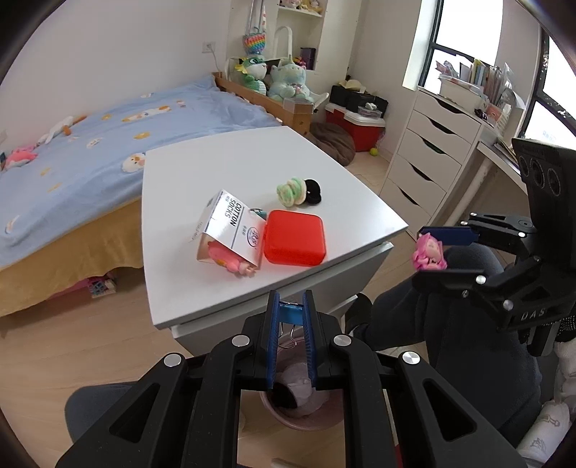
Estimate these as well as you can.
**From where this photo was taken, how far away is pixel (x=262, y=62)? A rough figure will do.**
96 centimeters from the camera.

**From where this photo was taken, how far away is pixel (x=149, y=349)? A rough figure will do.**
54 centimeters from the camera.

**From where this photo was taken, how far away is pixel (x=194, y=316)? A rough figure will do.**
19 centimeters from the camera.

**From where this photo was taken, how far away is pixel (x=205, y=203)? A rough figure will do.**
28 centimeters from the camera.

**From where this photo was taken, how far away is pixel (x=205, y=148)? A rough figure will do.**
38 centimeters from the camera.

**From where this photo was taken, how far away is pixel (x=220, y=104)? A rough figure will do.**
78 centimeters from the camera.

